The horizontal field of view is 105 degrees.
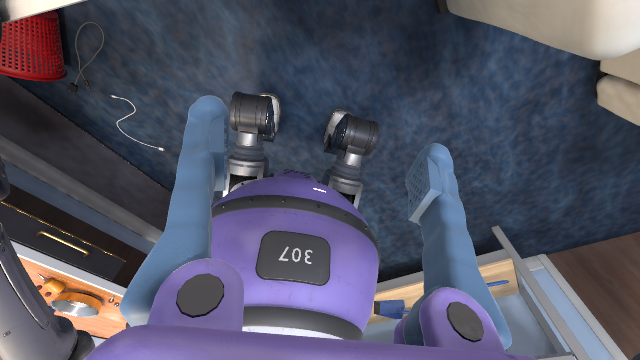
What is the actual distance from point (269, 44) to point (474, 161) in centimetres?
115.3

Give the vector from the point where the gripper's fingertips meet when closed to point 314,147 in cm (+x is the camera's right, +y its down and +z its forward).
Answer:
(-3.1, -14.5, 111.0)

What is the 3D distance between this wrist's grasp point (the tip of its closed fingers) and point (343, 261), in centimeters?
32.6

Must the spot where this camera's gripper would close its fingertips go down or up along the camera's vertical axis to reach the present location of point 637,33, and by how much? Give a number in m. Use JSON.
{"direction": "up", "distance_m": 0.186}

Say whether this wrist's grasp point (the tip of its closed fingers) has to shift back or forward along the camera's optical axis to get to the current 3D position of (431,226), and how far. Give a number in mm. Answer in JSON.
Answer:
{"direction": "back", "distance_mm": 32}

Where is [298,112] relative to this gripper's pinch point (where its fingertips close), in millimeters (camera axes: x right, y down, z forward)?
(-102, -289, 987)

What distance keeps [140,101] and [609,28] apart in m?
1.428

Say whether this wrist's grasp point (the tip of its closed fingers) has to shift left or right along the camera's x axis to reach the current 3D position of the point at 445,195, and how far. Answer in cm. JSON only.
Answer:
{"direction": "right", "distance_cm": 5.0}

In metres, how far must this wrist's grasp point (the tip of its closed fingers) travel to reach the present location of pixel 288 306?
0.295

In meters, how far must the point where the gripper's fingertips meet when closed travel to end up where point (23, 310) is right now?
0.316

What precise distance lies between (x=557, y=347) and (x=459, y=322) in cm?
218.7

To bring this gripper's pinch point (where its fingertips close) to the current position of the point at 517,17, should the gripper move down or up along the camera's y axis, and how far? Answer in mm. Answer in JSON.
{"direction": "up", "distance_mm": 317}

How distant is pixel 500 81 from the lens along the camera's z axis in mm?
1026

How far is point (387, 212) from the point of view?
1.560m

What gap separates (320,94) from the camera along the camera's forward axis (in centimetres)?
106.6

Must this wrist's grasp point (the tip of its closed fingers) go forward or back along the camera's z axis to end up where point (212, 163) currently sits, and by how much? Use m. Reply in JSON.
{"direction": "back", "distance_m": 0.042}

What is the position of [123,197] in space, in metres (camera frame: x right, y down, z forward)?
(-1.178, 0.105, 1.467)

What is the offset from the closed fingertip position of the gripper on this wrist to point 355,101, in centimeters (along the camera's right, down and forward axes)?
(15.4, -32.8, 95.2)

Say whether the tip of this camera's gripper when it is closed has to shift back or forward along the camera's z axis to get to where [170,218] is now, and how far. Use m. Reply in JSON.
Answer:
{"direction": "back", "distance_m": 0.066}

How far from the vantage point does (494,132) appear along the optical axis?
1.183 metres
